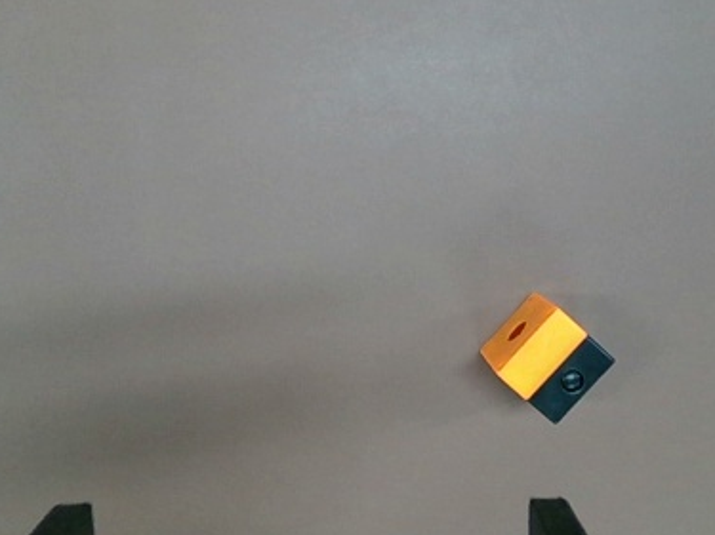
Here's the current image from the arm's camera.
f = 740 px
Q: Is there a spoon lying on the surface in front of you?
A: No, there is no spoon on the surface.
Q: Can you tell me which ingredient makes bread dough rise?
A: Yeast
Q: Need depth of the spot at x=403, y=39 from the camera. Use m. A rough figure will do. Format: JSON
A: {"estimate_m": 0.61}
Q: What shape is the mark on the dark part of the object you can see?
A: The mark on the dark part is round.
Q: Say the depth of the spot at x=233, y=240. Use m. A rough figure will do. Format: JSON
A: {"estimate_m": 0.63}
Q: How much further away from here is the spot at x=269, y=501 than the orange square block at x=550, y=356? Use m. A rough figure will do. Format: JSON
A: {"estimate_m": 0.09}
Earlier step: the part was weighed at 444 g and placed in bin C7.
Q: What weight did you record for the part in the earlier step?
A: 444 g
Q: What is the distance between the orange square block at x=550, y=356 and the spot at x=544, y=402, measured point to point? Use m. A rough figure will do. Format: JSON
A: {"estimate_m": 0.04}
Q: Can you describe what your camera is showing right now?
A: I see a small block, part orange-yellow and part black, on a plain grey surface, with two dark gripper tips at the bottom edge of the view.
